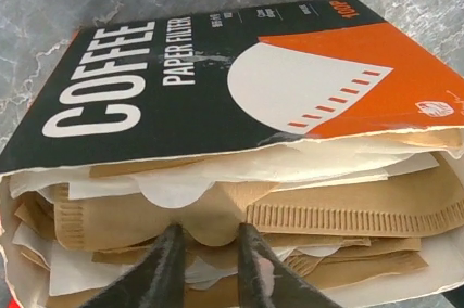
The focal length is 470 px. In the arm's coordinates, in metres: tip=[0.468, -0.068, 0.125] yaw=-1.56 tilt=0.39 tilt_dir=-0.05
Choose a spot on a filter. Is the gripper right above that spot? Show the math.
Filter: at (293, 87)
Going straight down, the gripper lands at: (209, 231)
Offset right in the image ≈ 0.024 m
Offset up in the image ≈ 0.045 m
Image right, in the arm's axes = (cos(yaw), sin(yaw)) = (cos(-1.56), sin(-1.56)) = (0.011, -1.000)
Image up, in the arm's axes = (-sin(yaw), cos(yaw)) = (1.000, 0.011)
Move = offset right × image right + offset up × image up = 0.024 × (0.011, -1.000) + 0.045 × (1.000, 0.011) = (0.045, -0.024) m
Goal = tip + move = (0.468, -0.068) + (0.045, -0.024) = (0.513, -0.092) m
Distance to move = √(0.045² + (-0.024)²) = 0.051 m
Lined up (within 0.02 m)? 0.051 ≥ 0.02, so no
